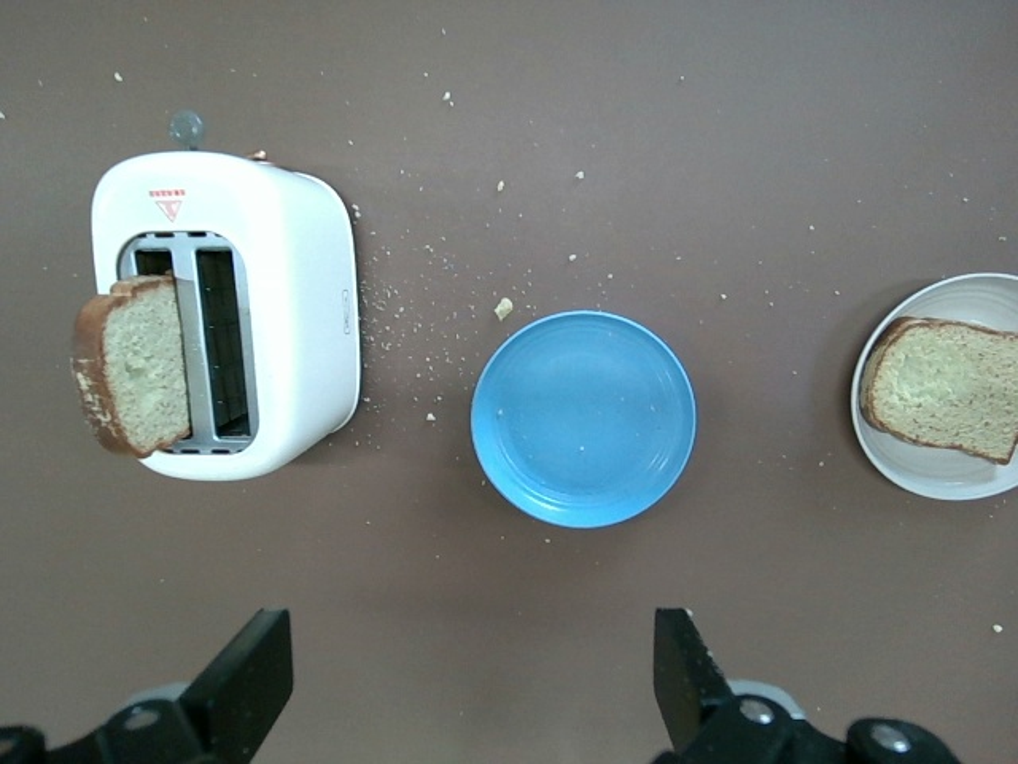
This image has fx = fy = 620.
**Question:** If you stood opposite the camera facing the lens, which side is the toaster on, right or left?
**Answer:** right

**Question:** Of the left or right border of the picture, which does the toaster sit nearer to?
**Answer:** left

